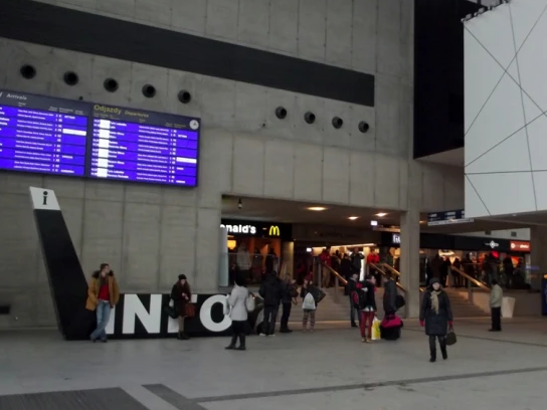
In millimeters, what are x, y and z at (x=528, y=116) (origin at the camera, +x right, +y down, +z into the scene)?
(7111, -2484, 15882)

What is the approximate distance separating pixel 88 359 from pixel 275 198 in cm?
957

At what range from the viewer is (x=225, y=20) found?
18.0m

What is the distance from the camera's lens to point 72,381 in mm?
7977

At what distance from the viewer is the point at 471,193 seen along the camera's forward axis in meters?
17.5

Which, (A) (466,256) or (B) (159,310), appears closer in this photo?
(B) (159,310)

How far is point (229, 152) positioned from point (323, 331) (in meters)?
6.03

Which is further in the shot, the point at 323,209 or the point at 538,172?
the point at 323,209

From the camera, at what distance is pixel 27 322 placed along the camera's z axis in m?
14.7

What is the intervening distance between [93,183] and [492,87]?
11840 millimetres

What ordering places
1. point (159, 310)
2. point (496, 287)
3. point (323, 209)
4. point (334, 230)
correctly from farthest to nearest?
point (334, 230) → point (323, 209) → point (496, 287) → point (159, 310)

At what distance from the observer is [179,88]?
56.5ft

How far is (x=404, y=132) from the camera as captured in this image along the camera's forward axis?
2123cm

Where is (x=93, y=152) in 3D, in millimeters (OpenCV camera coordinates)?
(-4800, -1402, 15754)

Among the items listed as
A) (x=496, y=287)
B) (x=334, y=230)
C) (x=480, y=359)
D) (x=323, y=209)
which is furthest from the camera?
(x=334, y=230)

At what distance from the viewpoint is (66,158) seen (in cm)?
1544

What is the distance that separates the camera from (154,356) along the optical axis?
10.5 metres

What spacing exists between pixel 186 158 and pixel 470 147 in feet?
28.4

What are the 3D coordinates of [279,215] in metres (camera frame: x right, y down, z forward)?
(0.25, 0.47, 25.44)

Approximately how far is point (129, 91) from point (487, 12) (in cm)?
1096

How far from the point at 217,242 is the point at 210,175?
2.02 meters

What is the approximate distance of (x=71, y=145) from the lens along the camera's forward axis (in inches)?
611

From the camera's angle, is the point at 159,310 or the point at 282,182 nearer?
the point at 159,310
